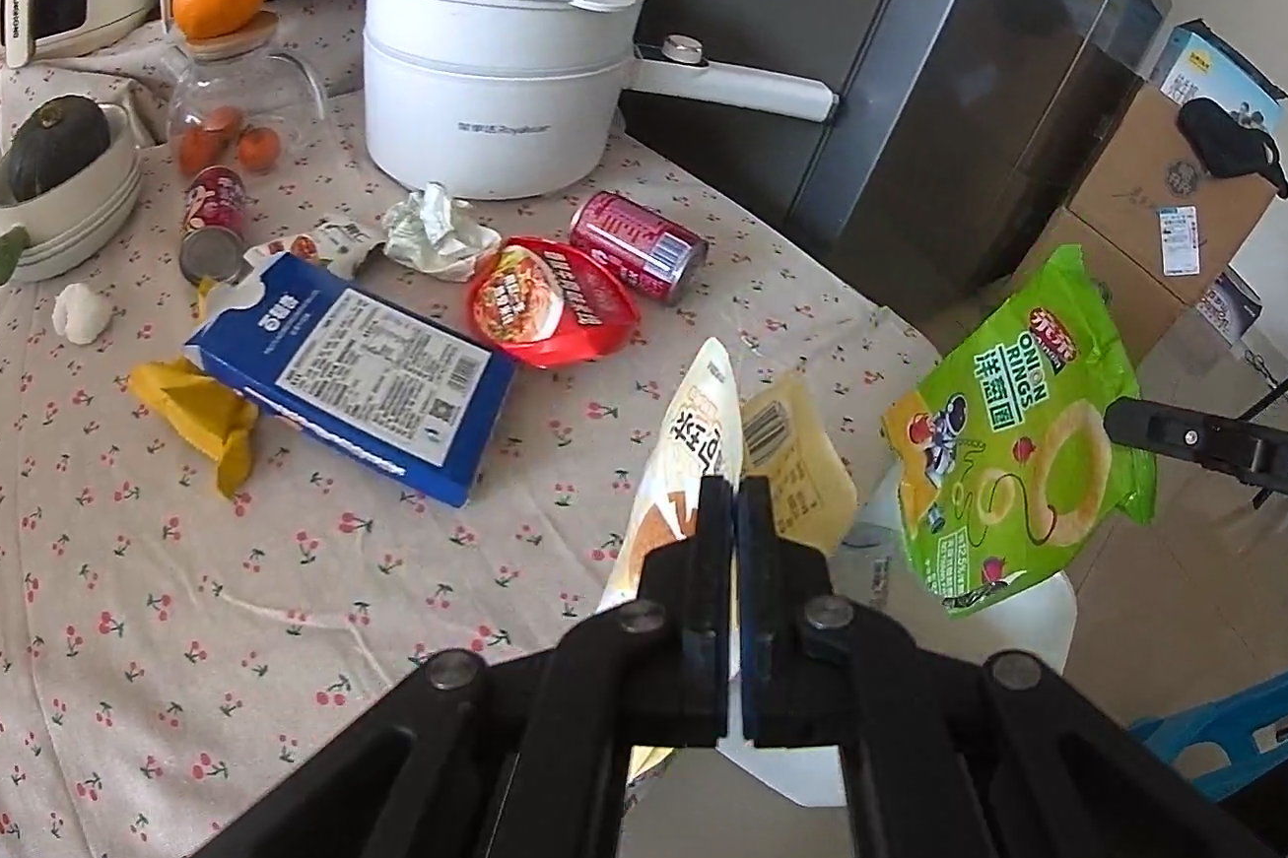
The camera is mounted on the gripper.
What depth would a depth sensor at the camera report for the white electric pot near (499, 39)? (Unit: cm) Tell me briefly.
33.2 centimeters, roughly.
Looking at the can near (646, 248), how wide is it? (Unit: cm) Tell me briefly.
About 5.0 centimeters across.
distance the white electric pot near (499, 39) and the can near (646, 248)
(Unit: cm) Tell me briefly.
About 17.1 centimeters apart.
